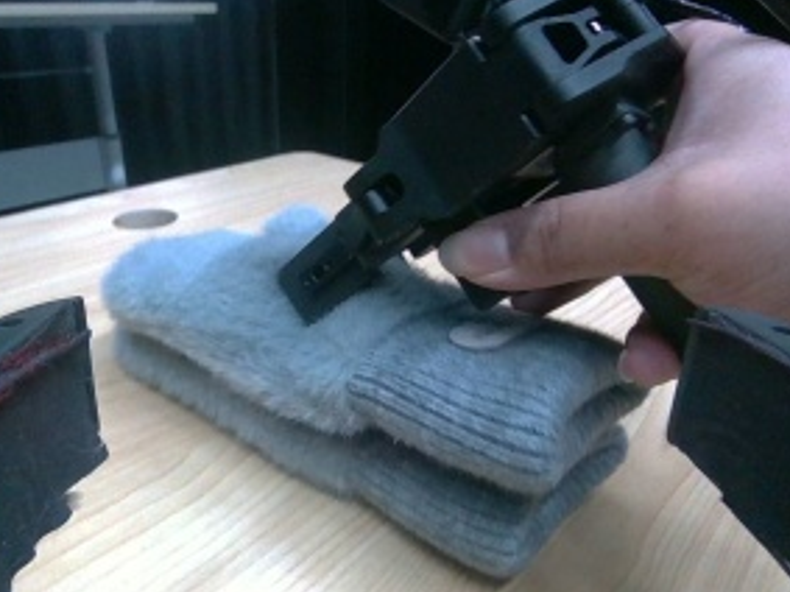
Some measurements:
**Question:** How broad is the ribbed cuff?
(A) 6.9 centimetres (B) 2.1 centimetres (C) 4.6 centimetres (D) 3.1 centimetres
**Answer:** (A)

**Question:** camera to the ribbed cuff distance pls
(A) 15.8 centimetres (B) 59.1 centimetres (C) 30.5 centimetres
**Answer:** (A)

